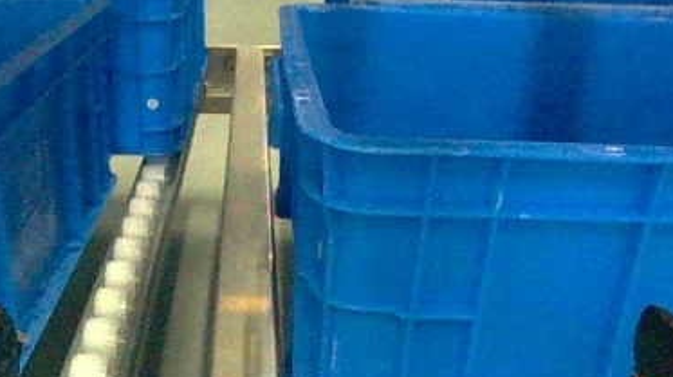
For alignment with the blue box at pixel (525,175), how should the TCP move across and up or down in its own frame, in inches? 4 right and 3 down
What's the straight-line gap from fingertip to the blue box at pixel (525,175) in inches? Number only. 8
